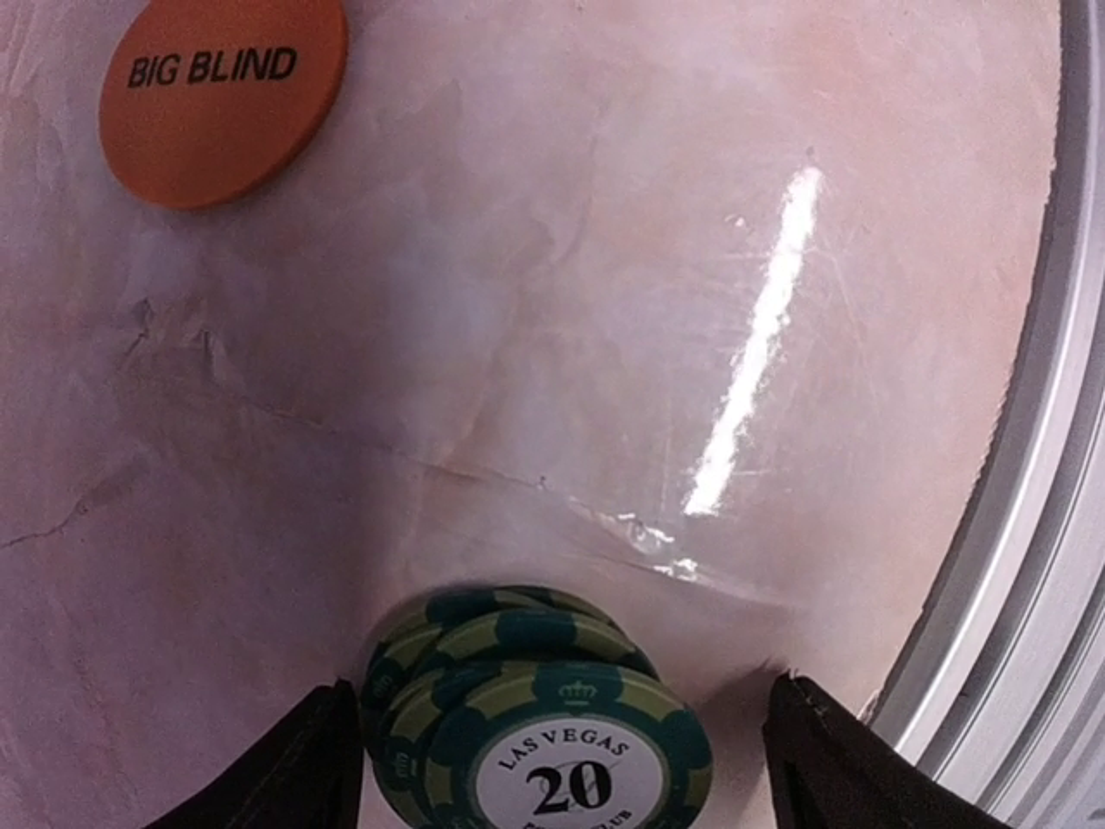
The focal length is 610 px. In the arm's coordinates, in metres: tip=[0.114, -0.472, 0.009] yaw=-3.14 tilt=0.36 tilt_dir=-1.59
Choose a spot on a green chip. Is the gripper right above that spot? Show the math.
Green chip: at (558, 743)
Going straight down, the gripper lands at: (562, 717)
Error right in the picture ≈ -0.001 m
Error up in the picture ≈ 0.010 m (measured in the arm's xy plane; from this camera angle, the point appears below the landing spot)
Picture right, in the arm's axes = (cos(yaw), sin(yaw)) = (cos(-3.14), sin(-3.14)) = (-1.000, -0.002)
Picture up, in the arm's axes = (-sin(yaw), cos(yaw)) = (0.002, -1.000)
Move = error right × picture right + error up × picture up = -0.001 × (-1.000, -0.002) + 0.010 × (0.002, -1.000) = (0.001, -0.010) m
Target = tip + move = (0.114, -0.472) + (0.001, -0.010) = (0.115, -0.482) m
Length of the move = √(0.001² + (-0.010)²) = 0.010 m
Lined up (within 0.02 m)? 0.010 < 0.02, so yes
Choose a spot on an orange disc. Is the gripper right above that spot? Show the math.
Orange disc: at (220, 87)
Going straight down, the gripper lands at: (562, 717)
Error right in the picture ≈ -0.054 m
Error up in the picture ≈ 0.106 m
Picture right, in the arm's axes = (cos(yaw), sin(yaw)) = (cos(-3.14), sin(-3.14)) = (-1.000, -0.002)
Picture up, in the arm's axes = (-sin(yaw), cos(yaw)) = (0.002, -1.000)
Move = error right × picture right + error up × picture up = -0.054 × (-1.000, -0.002) + 0.106 × (0.002, -1.000) = (0.054, -0.106) m
Target = tip + move = (0.114, -0.472) + (0.054, -0.106) = (0.168, -0.578) m
Length of the move = √(0.054² + (-0.106)²) = 0.119 m
Lined up (within 0.02 m)? 0.119 ≥ 0.02, so no
